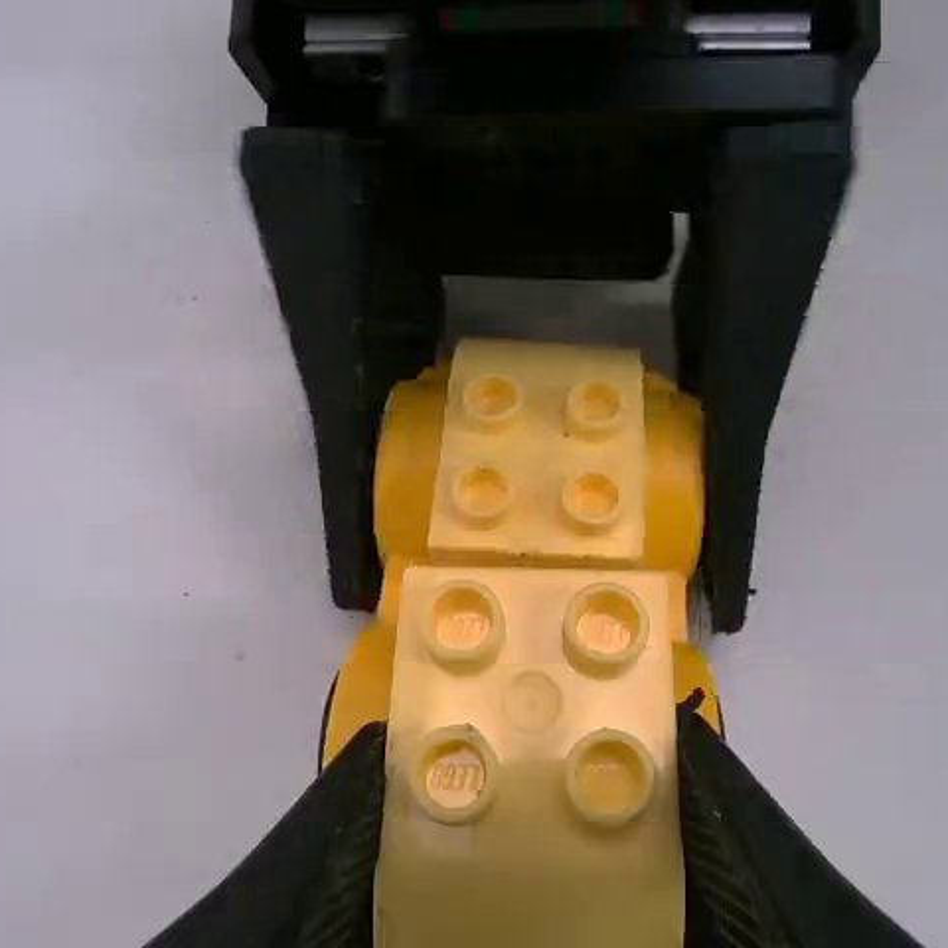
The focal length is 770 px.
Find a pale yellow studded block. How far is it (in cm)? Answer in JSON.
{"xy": [540, 473], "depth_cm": 11.6}
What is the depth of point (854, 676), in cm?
14.6
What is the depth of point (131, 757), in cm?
13.8
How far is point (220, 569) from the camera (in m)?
0.155
